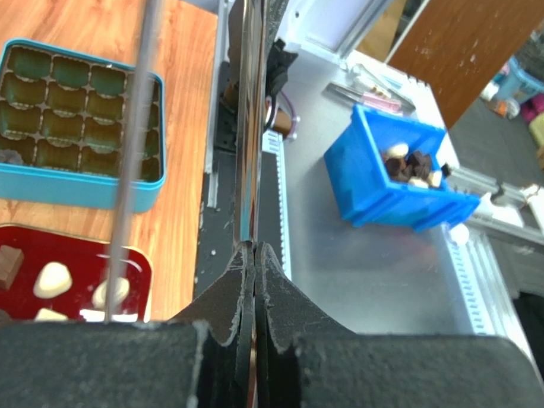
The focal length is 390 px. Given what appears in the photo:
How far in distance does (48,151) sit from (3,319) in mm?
173

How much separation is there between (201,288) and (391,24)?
2755mm

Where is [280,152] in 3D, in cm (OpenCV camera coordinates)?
(1.3, -8.3, 62.4)

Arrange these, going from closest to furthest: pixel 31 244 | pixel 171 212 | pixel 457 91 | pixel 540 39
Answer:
pixel 31 244, pixel 171 212, pixel 457 91, pixel 540 39

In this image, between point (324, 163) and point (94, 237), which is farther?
point (324, 163)

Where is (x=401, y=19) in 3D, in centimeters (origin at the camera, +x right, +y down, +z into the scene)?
(93.2, -133.8, 282.2)

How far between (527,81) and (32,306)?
3.954 meters

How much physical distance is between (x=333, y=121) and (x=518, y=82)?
335.0 cm

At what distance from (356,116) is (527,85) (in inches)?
140.09

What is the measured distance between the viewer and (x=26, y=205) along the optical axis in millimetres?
397

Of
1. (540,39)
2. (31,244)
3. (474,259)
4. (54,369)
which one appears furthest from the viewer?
(540,39)

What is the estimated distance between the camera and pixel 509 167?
2.931 metres

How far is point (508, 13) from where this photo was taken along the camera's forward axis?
2.189 meters

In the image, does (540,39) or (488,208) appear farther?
(540,39)

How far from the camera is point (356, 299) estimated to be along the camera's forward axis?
0.541 m

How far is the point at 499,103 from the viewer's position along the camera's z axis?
3.400 metres

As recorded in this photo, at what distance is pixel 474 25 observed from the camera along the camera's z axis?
2216mm

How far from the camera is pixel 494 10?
2.164 m

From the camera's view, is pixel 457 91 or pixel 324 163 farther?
pixel 457 91

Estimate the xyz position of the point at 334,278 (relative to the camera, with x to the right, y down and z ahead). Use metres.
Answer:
(0.086, 0.104, 0.541)

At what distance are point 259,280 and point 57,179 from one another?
0.349 m

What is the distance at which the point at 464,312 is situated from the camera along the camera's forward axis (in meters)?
0.637

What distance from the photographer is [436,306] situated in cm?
61.4
